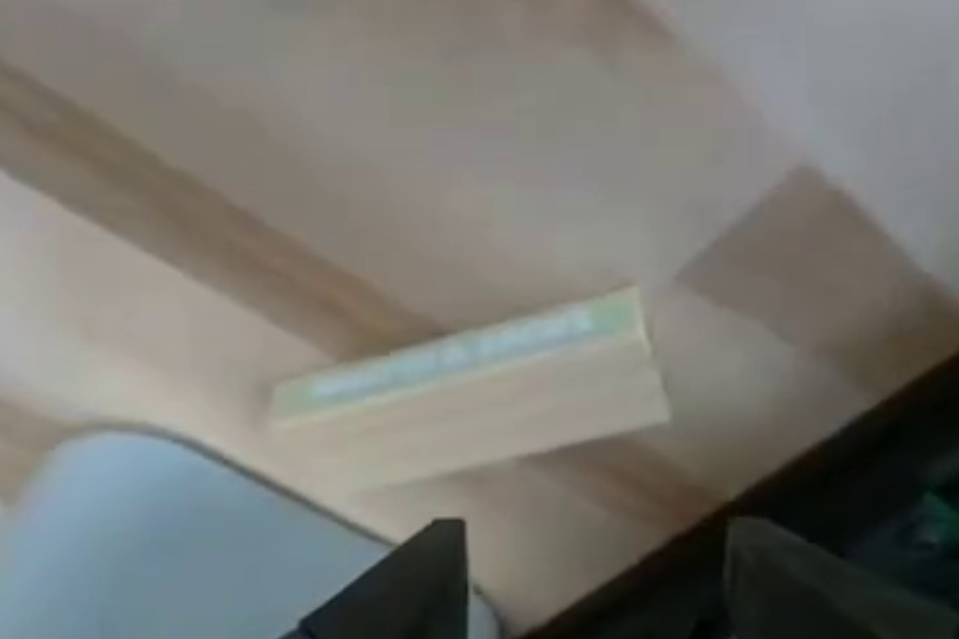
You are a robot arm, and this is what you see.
Query: Are my fingertips within 5 inches of the tan wood bar at 476,390?
Result: yes
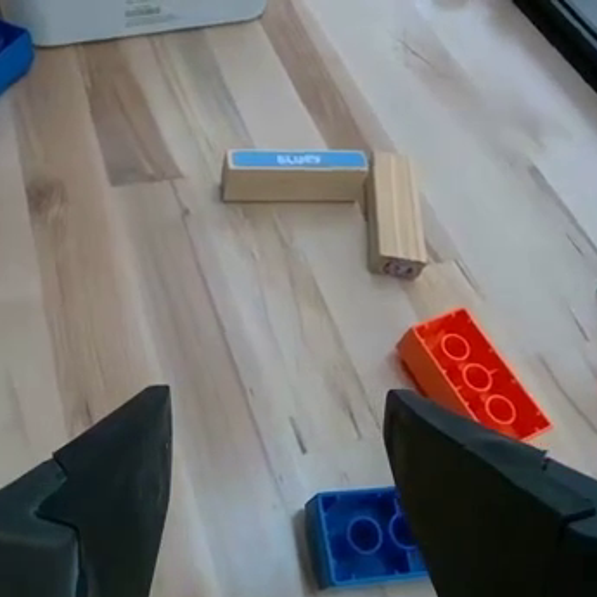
Query: Are my fingertips within 4 inches of the wooden bar at 395,211?
Result: no
